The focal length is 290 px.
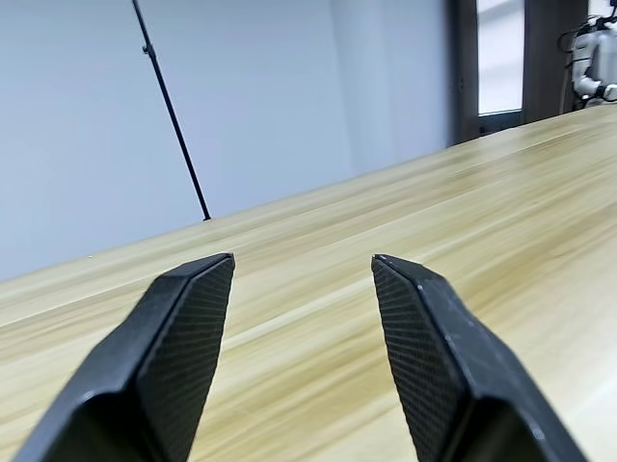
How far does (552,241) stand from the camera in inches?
13.57

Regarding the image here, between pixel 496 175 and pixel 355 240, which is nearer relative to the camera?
pixel 355 240

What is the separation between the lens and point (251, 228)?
2.128 ft

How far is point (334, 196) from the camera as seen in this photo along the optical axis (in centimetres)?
75.4

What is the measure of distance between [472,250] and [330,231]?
0.765 feet

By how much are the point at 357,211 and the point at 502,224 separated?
260mm

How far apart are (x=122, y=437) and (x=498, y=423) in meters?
0.064

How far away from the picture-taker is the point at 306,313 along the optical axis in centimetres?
31.0

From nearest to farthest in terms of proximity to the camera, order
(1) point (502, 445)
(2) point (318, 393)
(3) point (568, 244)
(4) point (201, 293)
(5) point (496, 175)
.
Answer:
(1) point (502, 445) → (4) point (201, 293) → (2) point (318, 393) → (3) point (568, 244) → (5) point (496, 175)

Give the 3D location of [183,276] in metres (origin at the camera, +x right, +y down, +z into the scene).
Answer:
(-0.032, 0.007, 0.073)

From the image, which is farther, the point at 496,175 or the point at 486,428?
the point at 496,175

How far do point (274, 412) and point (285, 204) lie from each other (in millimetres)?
631

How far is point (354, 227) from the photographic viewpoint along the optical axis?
512 millimetres

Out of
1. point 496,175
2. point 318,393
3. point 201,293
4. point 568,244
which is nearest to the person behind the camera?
point 201,293

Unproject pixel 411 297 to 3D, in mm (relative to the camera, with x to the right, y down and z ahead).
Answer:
(23, 12, 68)

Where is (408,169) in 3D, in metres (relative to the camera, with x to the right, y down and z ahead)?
(0.279, -0.227, 0.849)

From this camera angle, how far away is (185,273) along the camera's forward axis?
0.074m

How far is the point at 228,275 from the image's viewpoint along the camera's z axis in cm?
9.9

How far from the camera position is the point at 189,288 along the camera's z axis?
0.226 ft

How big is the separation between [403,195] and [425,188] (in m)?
0.062

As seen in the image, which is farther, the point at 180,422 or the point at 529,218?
the point at 529,218

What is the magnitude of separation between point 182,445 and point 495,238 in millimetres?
415

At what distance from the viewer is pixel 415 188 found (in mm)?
662
